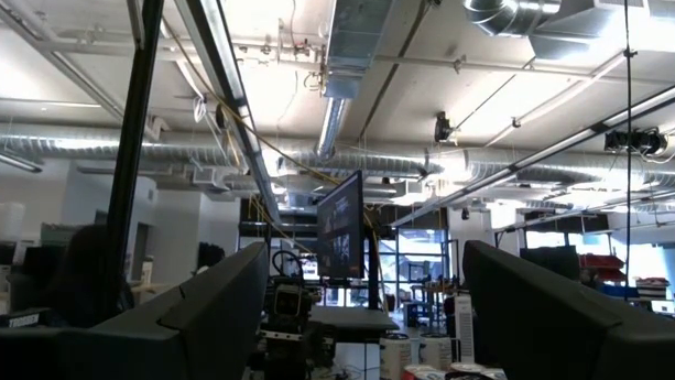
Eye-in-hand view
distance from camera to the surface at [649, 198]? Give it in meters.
4.865 meters
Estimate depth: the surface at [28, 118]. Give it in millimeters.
3927 millimeters
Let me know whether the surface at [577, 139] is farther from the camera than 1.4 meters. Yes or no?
Yes
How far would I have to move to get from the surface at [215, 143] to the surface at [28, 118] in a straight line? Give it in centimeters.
204.3 centimeters
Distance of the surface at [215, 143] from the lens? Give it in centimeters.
417.8 centimeters
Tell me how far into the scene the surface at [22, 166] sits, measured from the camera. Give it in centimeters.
435.9 centimeters
